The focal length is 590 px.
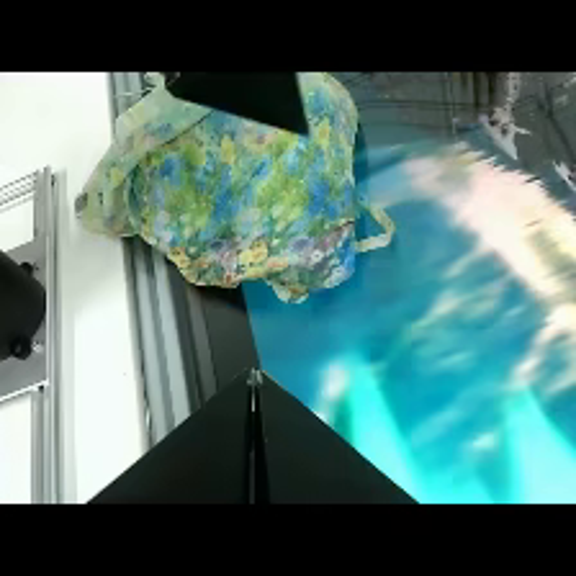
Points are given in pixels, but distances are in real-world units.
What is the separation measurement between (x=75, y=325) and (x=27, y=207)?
214mm

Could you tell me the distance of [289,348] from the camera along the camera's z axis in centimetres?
49.3

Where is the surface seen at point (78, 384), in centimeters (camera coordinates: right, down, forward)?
(-16.6, 6.4, 57.0)

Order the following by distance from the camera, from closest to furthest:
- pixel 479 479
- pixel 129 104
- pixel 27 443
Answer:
pixel 479 479 < pixel 27 443 < pixel 129 104

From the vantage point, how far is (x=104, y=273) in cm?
63.6

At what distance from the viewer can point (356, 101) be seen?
616mm

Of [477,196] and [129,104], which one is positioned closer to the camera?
[477,196]

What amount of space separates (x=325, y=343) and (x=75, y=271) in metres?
0.313

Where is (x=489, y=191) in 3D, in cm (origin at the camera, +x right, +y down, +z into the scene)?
(20.3, -10.7, 50.2)

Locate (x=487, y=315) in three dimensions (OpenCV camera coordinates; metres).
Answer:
(0.179, -0.002, 0.446)

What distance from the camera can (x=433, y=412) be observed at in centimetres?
42.3

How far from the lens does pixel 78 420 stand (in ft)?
1.799

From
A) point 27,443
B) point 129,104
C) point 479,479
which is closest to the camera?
point 479,479

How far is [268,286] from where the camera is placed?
1.753ft

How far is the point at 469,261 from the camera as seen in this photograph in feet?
1.558

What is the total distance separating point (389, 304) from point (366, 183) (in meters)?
0.138

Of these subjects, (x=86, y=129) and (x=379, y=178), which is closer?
(x=379, y=178)

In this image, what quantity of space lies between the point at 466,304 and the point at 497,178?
0.129 metres

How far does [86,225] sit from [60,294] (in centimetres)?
8.3

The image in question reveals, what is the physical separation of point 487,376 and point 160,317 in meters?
0.310

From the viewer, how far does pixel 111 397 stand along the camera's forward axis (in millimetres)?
551

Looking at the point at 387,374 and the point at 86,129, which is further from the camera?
the point at 86,129

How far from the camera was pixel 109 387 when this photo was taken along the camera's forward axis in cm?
55.7
